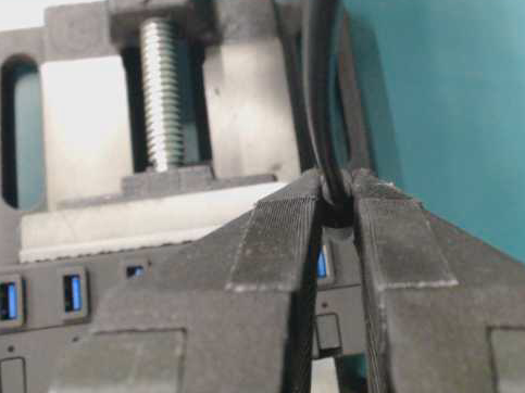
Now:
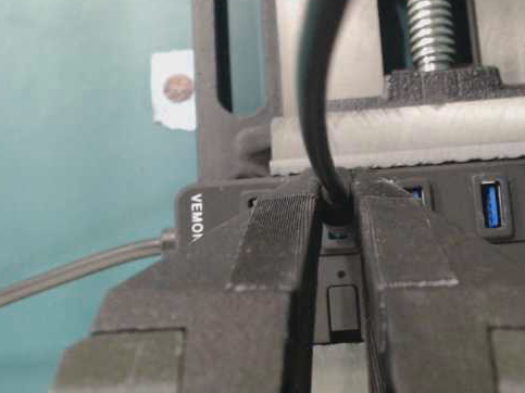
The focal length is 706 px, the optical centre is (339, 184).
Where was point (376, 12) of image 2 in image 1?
[127, 122]
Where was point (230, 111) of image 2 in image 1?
[15, 206]
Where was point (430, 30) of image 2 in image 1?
[163, 138]
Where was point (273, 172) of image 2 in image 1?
[22, 260]
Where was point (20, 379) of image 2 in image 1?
out of view
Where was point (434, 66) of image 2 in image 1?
[166, 167]
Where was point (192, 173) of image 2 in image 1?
out of view
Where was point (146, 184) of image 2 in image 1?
out of view
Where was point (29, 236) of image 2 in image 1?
out of view
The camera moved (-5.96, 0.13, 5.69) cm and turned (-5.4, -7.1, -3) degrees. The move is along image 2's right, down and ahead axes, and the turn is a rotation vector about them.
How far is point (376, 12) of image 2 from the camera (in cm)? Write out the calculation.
In image 1: (127, 122)
Lens distortion: small
Corrected for the turn = (127, 122) rotated by (5.4, 7.1, 3) degrees = (222, 48)
Shift in x = 222 − 376 = -154 px
Pixels from centre = 222 − 339 = -117 px
Depth = (focal length × move right − pixels from centre × move ahead) / shift = (706 × (-5.96) − (-117) × 5.69) / (-154) = (-4207.76 − (-665.73)) / (-154) = -3542.03 / (-154) = 23.0 cm
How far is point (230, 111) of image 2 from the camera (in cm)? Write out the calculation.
In image 1: (15, 206)
Lens distortion: small
Corrected for the turn = (15, 206) rotated by (5.4, 7.1, 3) degrees = (116, 126)
Shift in x = 116 − 230 = -114 px
Pixels from centre = 116 − 339 = -223 px
Depth = (focal length × move right − pixels from centre × move ahead) / shift = (706 × (-5.96) − (-223) × 5.69) / (-114) = (-4207.76 − (-1268.87)) / (-114) = -2938.89 / (-114) = 25.8 cm
